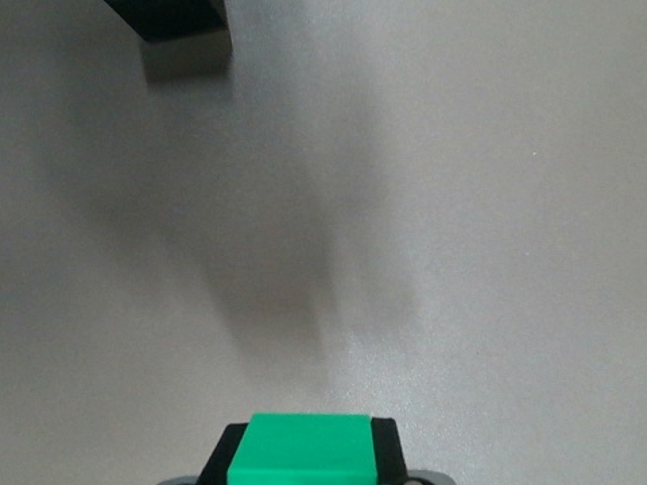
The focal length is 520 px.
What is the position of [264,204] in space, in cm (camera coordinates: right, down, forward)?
(-2.5, -1.7, 23.1)

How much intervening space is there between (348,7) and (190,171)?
0.324 feet

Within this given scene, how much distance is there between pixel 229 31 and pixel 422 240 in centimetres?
12.3

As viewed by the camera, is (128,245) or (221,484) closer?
(221,484)

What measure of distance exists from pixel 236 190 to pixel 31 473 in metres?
0.16

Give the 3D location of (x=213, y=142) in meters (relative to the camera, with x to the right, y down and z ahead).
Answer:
(-0.048, -0.044, 0.230)

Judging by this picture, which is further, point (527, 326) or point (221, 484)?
point (527, 326)

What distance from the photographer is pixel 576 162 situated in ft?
0.75

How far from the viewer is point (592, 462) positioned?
0.763ft

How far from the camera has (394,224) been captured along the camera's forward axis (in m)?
0.23

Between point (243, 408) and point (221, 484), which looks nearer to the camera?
point (221, 484)

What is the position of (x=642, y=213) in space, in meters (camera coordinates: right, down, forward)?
(0.144, -0.013, 0.229)

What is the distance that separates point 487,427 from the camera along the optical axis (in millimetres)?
233

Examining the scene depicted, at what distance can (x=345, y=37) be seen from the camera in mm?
228

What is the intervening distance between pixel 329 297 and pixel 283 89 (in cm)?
9.3

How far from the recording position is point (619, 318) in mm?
230

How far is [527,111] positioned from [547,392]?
0.13 meters

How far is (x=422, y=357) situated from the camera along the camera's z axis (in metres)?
0.23

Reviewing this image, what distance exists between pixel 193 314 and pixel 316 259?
0.06 m

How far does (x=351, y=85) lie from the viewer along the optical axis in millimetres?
229

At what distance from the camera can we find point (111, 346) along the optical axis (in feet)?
0.77
